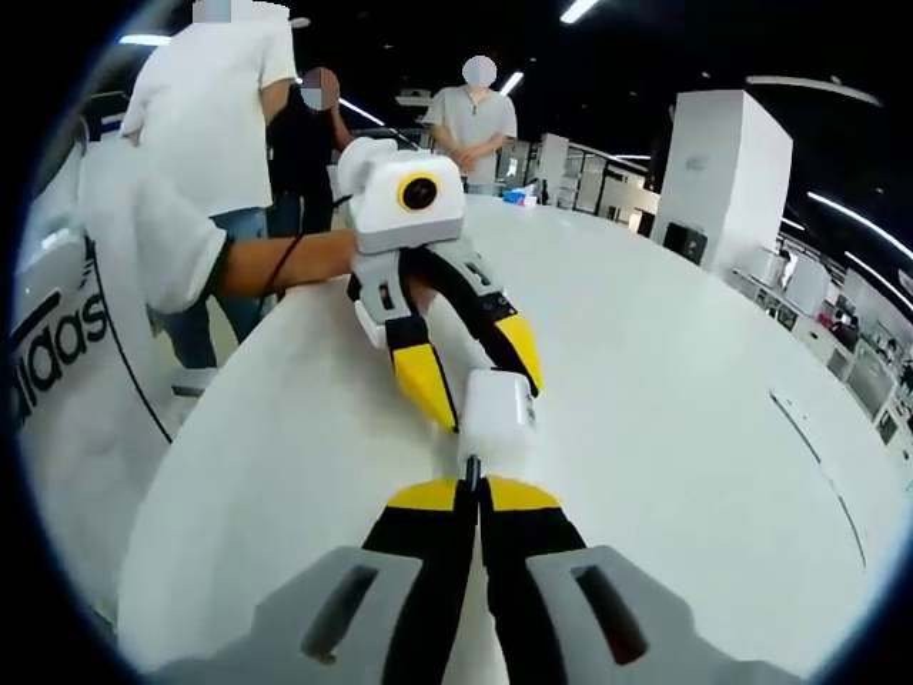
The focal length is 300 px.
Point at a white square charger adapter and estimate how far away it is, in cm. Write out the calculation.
Position in the image: (500, 414)
Edge pixels: (459, 421), (535, 425)
Span in pixels = sqrt((535 - 459)^2 + (425 - 421)^2) = 76 px
Actual span ≈ 3.5 cm
Distance = focal length * actual span / span in pixels = 300 * 3.5 / 76 = 13.8 cm
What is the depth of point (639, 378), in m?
0.237
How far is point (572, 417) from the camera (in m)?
0.190
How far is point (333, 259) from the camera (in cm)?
29.5
